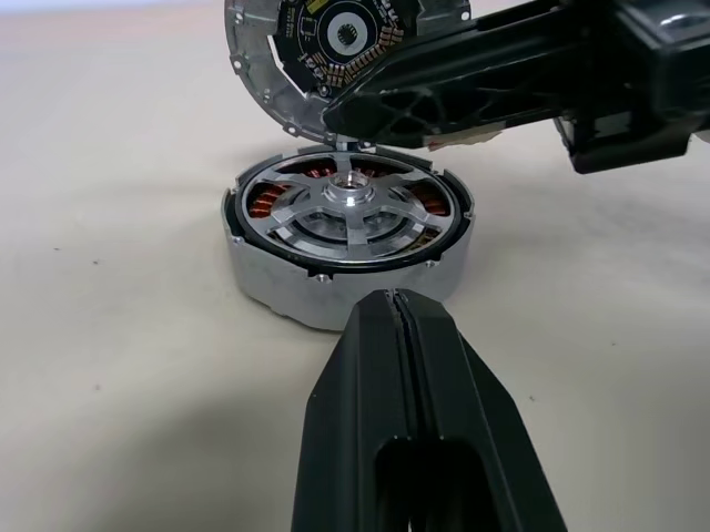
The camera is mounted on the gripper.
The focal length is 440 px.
<question>I want to know how far the motor housing at (345, 283) is from the lid at (277, 55). (Unit: mm)</question>
<answer>98 millimeters</answer>
<question>Give me the range from the camera to the motor housing at (345, 283). (Unit: mm)</question>
<answer>138 millimeters</answer>
<question>At what distance from the camera does the lid at (277, 55) appear, in mm?</question>
<answer>171 millimeters</answer>
<question>How far away from the viewer does the point at (225, 324) sit, in mm?</question>
<answer>155 millimeters</answer>
<question>What's the 3D distance the point at (256, 100) to the point at (121, 313), in mm?</question>
<answer>100 millimeters</answer>
<question>Of the point at (121, 313) and the point at (594, 243), is the latter farther from the camera? Yes or no?</question>
<answer>yes</answer>
<question>Between the point at (376, 357) and the point at (225, 324), what's the distance, in mm?</question>
<answer>100 millimeters</answer>
